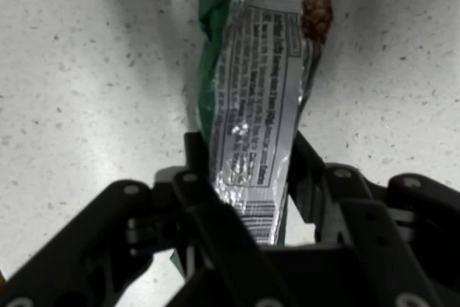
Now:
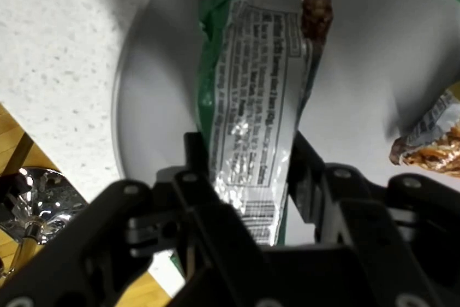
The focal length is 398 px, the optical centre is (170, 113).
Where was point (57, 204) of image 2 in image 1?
out of view
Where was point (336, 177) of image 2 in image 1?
on the gripper
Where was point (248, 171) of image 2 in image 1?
moved
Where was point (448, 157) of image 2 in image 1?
out of view
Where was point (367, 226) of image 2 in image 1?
on the gripper
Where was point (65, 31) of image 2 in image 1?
out of view
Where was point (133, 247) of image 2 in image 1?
on the gripper
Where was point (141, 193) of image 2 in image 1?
on the gripper
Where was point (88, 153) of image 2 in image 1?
out of view
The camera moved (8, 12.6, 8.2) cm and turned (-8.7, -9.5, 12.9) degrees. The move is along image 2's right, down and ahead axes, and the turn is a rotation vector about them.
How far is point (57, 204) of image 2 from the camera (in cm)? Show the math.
Match in image 1: out of view, so can't triangulate
Depth by eye ~ 145.7 cm
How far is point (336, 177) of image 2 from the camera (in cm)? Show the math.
Match in image 1: it moves with the camera, so can't triangulate
Depth by eye ~ 12.2 cm
